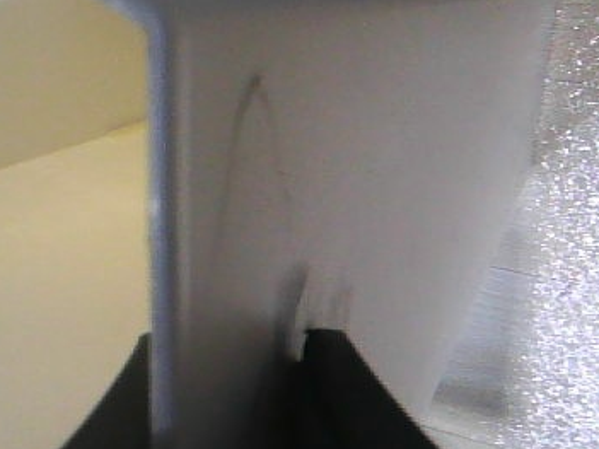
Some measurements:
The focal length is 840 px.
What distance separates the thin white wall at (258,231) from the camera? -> 8.8 centimetres
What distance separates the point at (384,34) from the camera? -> 11.7 centimetres
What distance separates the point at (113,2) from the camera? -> 6.7 centimetres
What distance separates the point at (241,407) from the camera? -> 8.0 centimetres
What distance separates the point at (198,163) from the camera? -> 7.7 centimetres
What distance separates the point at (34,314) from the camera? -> 34.0 centimetres
